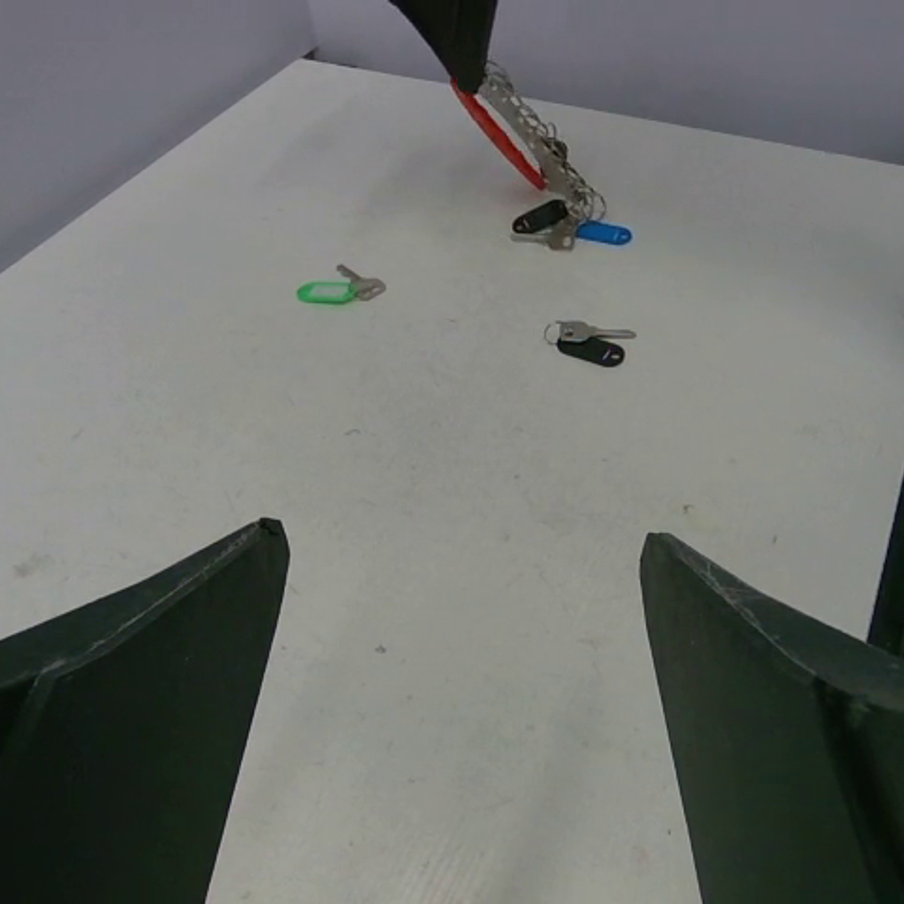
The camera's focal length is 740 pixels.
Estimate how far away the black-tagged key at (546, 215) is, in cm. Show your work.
Real size ≈ 4.7 cm
Endpoints: (515, 231), (566, 206)
Size in the image = √((566 − 515)² + (231 − 206)²) = 57 px
Depth = focal length × real size / size in the image = 740 × 4.7 / 57 = 61.0 cm
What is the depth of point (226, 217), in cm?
64.9
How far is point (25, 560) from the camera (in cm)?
43.6
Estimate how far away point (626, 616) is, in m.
0.388
